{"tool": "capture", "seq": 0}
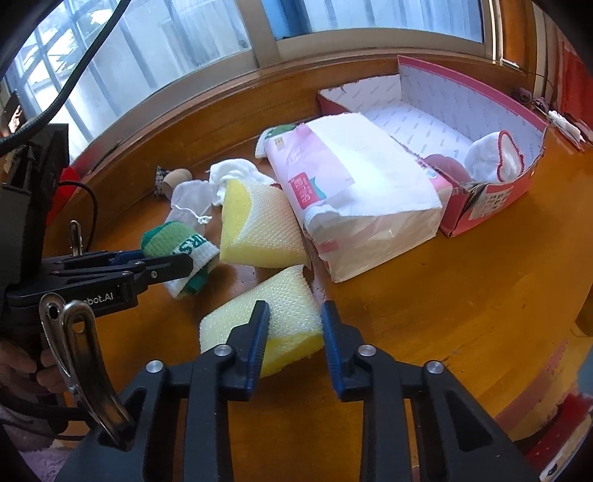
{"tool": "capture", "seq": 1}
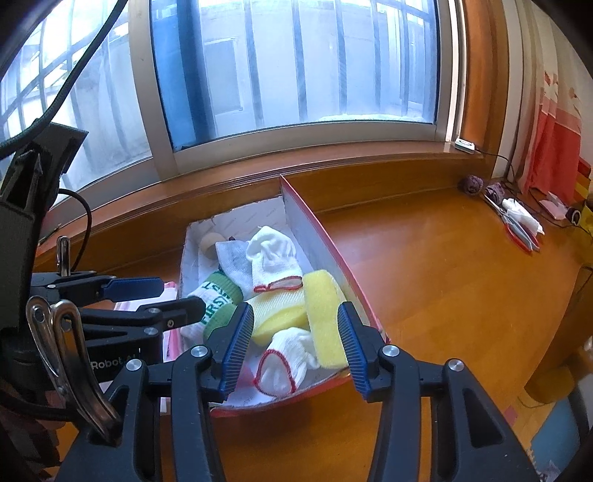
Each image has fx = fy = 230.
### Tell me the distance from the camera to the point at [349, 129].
It's roughly 42.2 centimeters from the lens.

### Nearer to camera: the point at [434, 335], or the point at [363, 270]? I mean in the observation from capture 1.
The point at [434, 335], by the look of it.

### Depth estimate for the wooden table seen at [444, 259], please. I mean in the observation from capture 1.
The camera is 30.0 centimeters from the wooden table seen at [444, 259].

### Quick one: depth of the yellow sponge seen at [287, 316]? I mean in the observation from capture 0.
The yellow sponge seen at [287, 316] sits about 12.1 centimeters away.

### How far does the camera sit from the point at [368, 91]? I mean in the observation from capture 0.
It's 29.2 centimeters away.

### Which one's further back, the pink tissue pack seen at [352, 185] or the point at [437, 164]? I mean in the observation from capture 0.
I'd go with the point at [437, 164].

